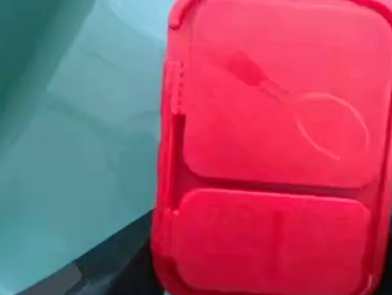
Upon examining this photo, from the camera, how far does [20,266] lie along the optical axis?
0.574 feet

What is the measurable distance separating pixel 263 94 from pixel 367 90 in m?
0.019

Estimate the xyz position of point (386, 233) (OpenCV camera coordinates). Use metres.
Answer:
(0.038, 0.017, 0.079)

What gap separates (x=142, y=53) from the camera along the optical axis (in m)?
0.165

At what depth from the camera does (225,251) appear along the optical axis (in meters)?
0.080

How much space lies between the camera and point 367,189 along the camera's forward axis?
7.9 centimetres

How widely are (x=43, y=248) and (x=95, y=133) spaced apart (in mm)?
53

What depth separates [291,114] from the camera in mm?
77

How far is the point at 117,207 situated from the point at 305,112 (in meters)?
0.112

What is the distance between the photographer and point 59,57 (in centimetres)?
16.7

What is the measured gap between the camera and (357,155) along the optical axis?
0.076m

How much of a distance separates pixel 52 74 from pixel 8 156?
0.038 m

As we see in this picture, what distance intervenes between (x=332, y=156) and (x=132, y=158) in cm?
10.5

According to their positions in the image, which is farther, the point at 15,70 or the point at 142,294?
the point at 15,70

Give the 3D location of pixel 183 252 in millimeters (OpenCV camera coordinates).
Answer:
(-2, 20, 80)

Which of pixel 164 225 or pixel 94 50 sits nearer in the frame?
pixel 164 225

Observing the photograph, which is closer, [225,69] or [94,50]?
[225,69]

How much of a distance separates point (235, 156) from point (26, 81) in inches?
4.66

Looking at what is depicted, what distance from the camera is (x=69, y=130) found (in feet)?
0.557

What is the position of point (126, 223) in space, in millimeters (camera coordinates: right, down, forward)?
(-28, 31, 171)

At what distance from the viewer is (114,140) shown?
169 mm
